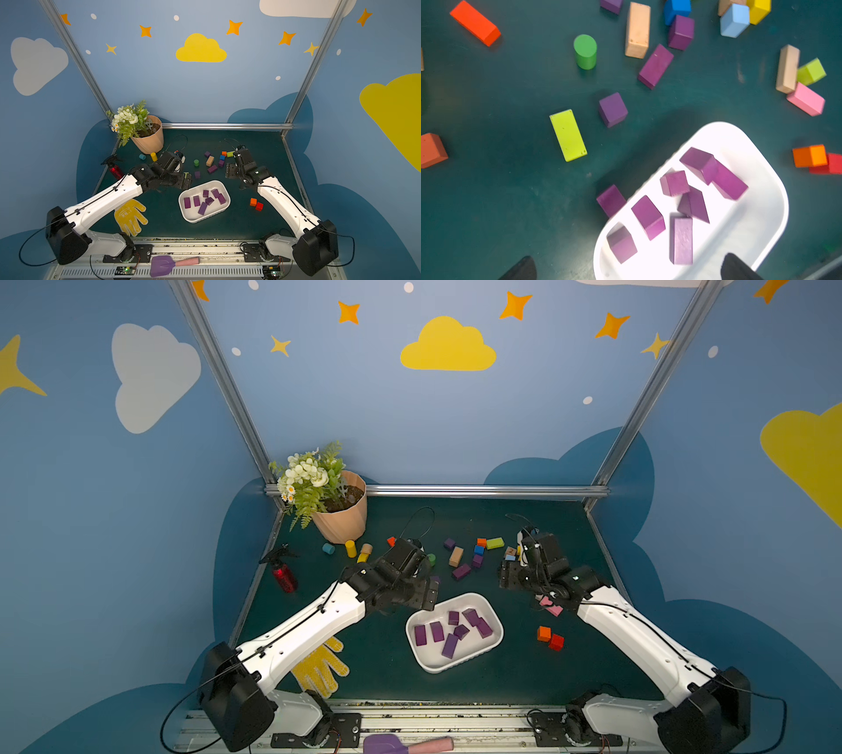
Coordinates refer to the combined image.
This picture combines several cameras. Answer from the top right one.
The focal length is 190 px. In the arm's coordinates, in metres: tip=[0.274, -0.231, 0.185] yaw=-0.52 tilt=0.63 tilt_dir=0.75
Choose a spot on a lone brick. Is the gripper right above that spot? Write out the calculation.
Lone brick: pixel (611, 200)
Going straight down, the gripper lands at: (603, 211)
Gap right in the image ≈ 0.009 m
Gap up in the image ≈ 0.012 m
Image right, in the arm's axes = (cos(yaw), sin(yaw)) = (cos(-0.52), sin(-0.52)) = (0.868, -0.497)
Image up, in the arm's axes = (-sin(yaw), cos(yaw)) = (0.497, 0.868)
Move = gap right * image right + gap up * image up = 0.009 * (0.868, -0.497) + 0.012 * (0.497, 0.868) = (0.014, 0.006) m
Goal = tip + move = (0.274, -0.231) + (0.014, 0.006) = (0.288, -0.225) m
Length of the move = sqrt(0.014^2 + 0.006^2) = 0.015 m
Lined up (within 0.02 m)? 0.015 < 0.02, so yes
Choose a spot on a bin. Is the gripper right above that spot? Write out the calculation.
Bin: pixel (740, 232)
Going straight down, the gripper lands at: (603, 211)
Gap right in the image ≈ 0.199 m
Gap up in the image ≈ -0.036 m
Image right, in the arm's axes = (cos(yaw), sin(yaw)) = (cos(-0.52), sin(-0.52)) = (0.868, -0.497)
Image up, in the arm's axes = (-sin(yaw), cos(yaw)) = (0.497, 0.868)
Move = gap right * image right + gap up * image up = 0.199 * (0.868, -0.497) + (-0.036) * (0.497, 0.868) = (0.155, -0.130) m
Goal = tip + move = (0.274, -0.231) + (0.155, -0.130) = (0.429, -0.361) m
Length of the move = sqrt(0.155^2 + (-0.130)^2) = 0.202 m
Lined up (within 0.02 m)? 0.202 >= 0.02, so no
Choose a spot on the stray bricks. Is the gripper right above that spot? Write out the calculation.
Stray bricks: pixel (655, 66)
Going straight down, the gripper lands at: (603, 211)
Gap right in the image ≈ 0.074 m
Gap up in the image ≈ 0.193 m
Image right, in the arm's axes = (cos(yaw), sin(yaw)) = (cos(-0.52), sin(-0.52)) = (0.868, -0.497)
Image up, in the arm's axes = (-sin(yaw), cos(yaw)) = (0.497, 0.868)
Move = gap right * image right + gap up * image up = 0.074 * (0.868, -0.497) + 0.193 * (0.497, 0.868) = (0.160, 0.131) m
Goal = tip + move = (0.274, -0.231) + (0.160, 0.131) = (0.434, -0.100) m
Length of the move = sqrt(0.160^2 + 0.131^2) = 0.207 m
Lined up (within 0.02 m)? 0.207 >= 0.02, so no
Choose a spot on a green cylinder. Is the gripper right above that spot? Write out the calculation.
Green cylinder: pixel (585, 52)
Going straight down, the gripper lands at: (603, 211)
Gap right in the image ≈ -0.028 m
Gap up in the image ≈ 0.191 m
Image right, in the arm's axes = (cos(yaw), sin(yaw)) = (cos(-0.52), sin(-0.52)) = (0.868, -0.497)
Image up, in the arm's axes = (-sin(yaw), cos(yaw)) = (0.497, 0.868)
Move = gap right * image right + gap up * image up = -0.028 * (0.868, -0.497) + 0.191 * (0.497, 0.868) = (0.071, 0.180) m
Goal = tip + move = (0.274, -0.231) + (0.071, 0.180) = (0.345, -0.051) m
Length of the move = sqrt(0.071^2 + 0.180^2) = 0.193 m
Lined up (within 0.02 m)? 0.193 >= 0.02, so no
